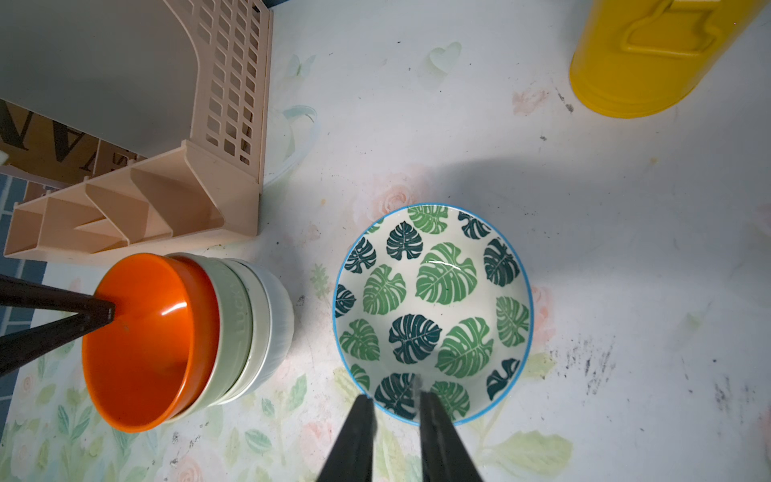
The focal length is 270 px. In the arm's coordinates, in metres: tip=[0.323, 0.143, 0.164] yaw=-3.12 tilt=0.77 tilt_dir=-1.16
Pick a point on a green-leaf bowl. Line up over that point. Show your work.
Green-leaf bowl: at (432, 302)
Spot straight below the gripper: (443, 361)
Error right in the picture ~ -0.007 m
Error up in the picture ~ 0.040 m
Picture right, in the arm's axes = (cos(yaw), sin(yaw)) = (cos(-3.12), sin(-3.12)) = (-1.000, -0.022)
Picture up, in the arm's axes = (-sin(yaw), cos(yaw)) = (0.022, -1.000)
Move = error right * picture right + error up * picture up = -0.007 * (-1.000, -0.022) + 0.040 * (0.022, -1.000) = (0.008, -0.040) m
Goal = tip + move = (0.323, 0.143) + (0.008, -0.040) = (0.331, 0.103) m
Distance to move = sqrt(0.008**2 + (-0.040)**2) = 0.041 m
Lined up to begin with (within 0.02 m)? 0.041 >= 0.02, so no
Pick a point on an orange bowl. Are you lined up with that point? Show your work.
Orange bowl: at (148, 357)
Spot straight below the gripper: (443, 361)
Error right in the picture ~ -0.229 m
Error up in the picture ~ -0.002 m
Picture right, in the arm's axes = (cos(yaw), sin(yaw)) = (cos(-3.12), sin(-3.12)) = (-1.000, -0.022)
Picture up, in the arm's axes = (-sin(yaw), cos(yaw)) = (0.022, -1.000)
Move = error right * picture right + error up * picture up = -0.229 * (-1.000, -0.022) + (-0.002) * (0.022, -1.000) = (0.229, 0.007) m
Goal = tip + move = (0.323, 0.143) + (0.229, 0.007) = (0.552, 0.150) m
Distance to move = sqrt(0.229**2 + 0.007**2) = 0.229 m
Lined up (within 0.02 m)? 0.229 >= 0.02, so no
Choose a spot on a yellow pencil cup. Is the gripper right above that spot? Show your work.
Yellow pencil cup: at (651, 45)
Spot straight below the gripper: (443, 361)
Error right in the picture ~ 0.142 m
Error up in the picture ~ 0.183 m
Picture right, in the arm's axes = (cos(yaw), sin(yaw)) = (cos(-3.12), sin(-3.12)) = (-1.000, -0.022)
Picture up, in the arm's axes = (-sin(yaw), cos(yaw)) = (0.022, -1.000)
Move = error right * picture right + error up * picture up = 0.142 * (-1.000, -0.022) + 0.183 * (0.022, -1.000) = (-0.138, -0.186) m
Goal = tip + move = (0.323, 0.143) + (-0.138, -0.186) = (0.185, -0.043) m
Distance to move = sqrt((-0.138)**2 + (-0.186)**2) = 0.232 m
Lined up (within 0.02 m)? 0.232 >= 0.02, so no
